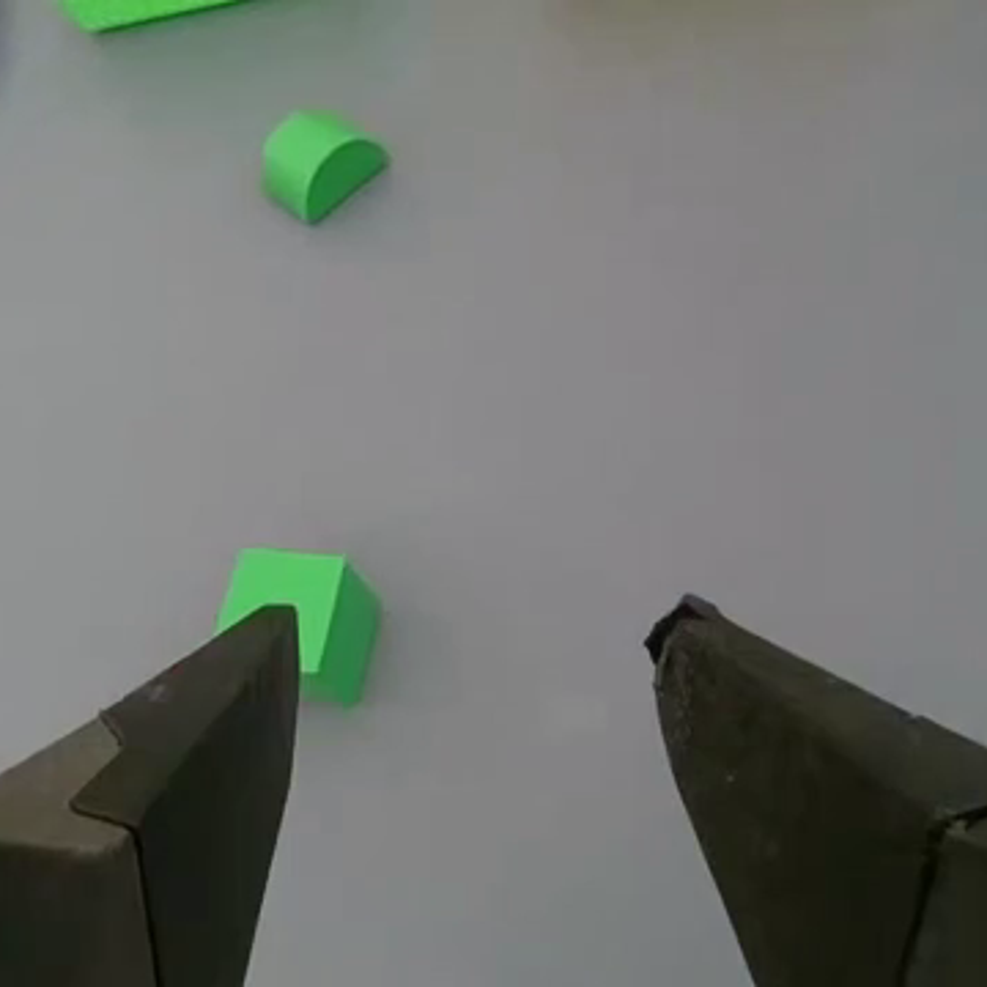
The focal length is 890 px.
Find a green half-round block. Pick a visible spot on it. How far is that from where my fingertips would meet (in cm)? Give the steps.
Where the fingertips would meet: pixel (476, 658), depth ≈ 11.0 cm
Green half-round block: pixel (322, 165), depth ≈ 30.4 cm
Forward = object depth − fingertip depth = 30.4 − 11.0 = 19.4 cm
Right of the fingertips ≈ -3.5 cm
Down from the fingertips ≈ -13.5 cm
Straight-line distance = √(forward² + right² + down²) = √(19.4² + (-3.5)² + (-13.5)²) = 23.9 cm
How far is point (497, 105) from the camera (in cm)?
32.0
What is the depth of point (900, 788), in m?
0.06
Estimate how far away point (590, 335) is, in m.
0.26
